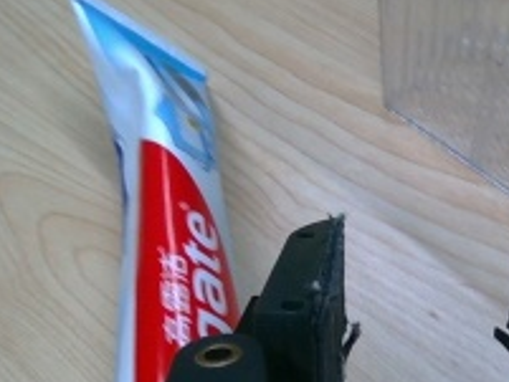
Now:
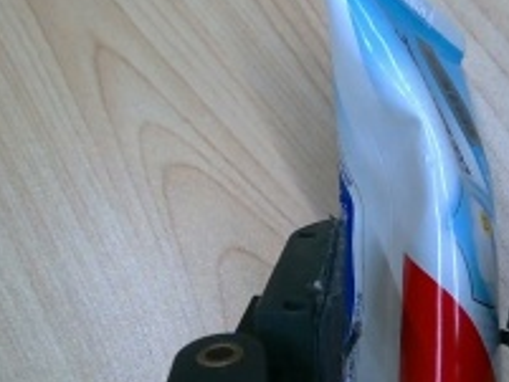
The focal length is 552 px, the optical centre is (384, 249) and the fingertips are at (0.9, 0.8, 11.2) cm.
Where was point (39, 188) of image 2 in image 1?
out of view
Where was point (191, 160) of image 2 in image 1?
[14, 169]
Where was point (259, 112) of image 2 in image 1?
[65, 133]
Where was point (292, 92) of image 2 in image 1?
[88, 118]
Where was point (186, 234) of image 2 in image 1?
[13, 212]
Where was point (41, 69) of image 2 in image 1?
out of view
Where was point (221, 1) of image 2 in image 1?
[33, 77]
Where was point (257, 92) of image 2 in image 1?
[62, 122]
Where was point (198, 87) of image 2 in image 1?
[18, 127]
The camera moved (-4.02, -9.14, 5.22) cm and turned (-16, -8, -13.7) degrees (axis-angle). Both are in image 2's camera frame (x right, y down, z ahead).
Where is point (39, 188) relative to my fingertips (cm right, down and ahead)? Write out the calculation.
In image 1: out of view, so can't triangulate
Depth by eye ≈ 14.6 cm
Right of the camera = (x - centre x) · depth / focal length = (39 - 384) · 14.6 / 552 = -9.1 cm
Down from the camera = (y - centre y) · depth / focal length = (188 - 249) · 14.6 / 552 = -1.6 cm
From the fingertips = (right, down, depth) - fingertips = (-9.1, -1.6, 14.6) - (0.9, 0.8, 11.2) = (-10.0, -2.4, 3.4) cm
Between the fingers? no
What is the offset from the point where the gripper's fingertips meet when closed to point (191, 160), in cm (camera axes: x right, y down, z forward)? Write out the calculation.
In image 1: (14, 169)
Lens distortion: small
Without the rotation = (14, 169) rotated by (16, 8, 13.7) degrees = (133, -67)
Disparity in y = -67 - 160 = -227 px
Pixels from centre = -67 - 249 = -316 px
Depth = (focal length · move down - pixels from centre · move ahead) / disparity = (552 · (-9.14) - (-316) · 5.22) / (-227) = (-5045.28 - (-1649.52)) / (-227) = -3395.76 / (-227) = 15.0 cm
Right of the camera = (x - centre x) · depth / focal length = (191 - 384) · 15.0 / 552 = -5.2 cm
Down from the camera = (y - centre y) · depth / focal length = (160 - 249) · 15.0 / 552 = -2.4 cm
From the fingertips = (right, down, depth) - fingertips = (-5.2, -2.4, 15.0) - (0.9, 0.8, 11.2) = (-6.1, -3.2, 3.8) cm
Between the fingers? no
